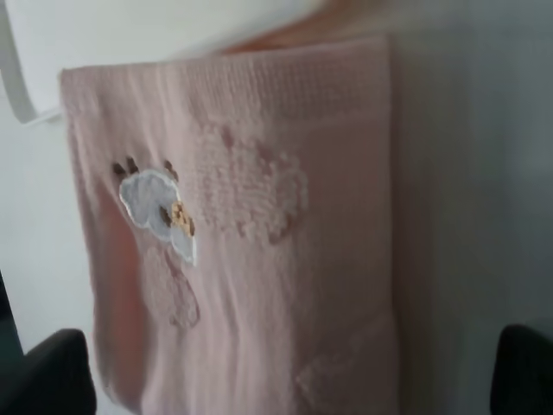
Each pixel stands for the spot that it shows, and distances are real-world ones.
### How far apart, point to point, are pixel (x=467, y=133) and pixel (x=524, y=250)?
28 millimetres

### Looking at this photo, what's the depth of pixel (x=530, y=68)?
101 millimetres

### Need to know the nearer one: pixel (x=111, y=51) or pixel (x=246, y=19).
pixel (x=246, y=19)

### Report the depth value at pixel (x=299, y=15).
149 millimetres

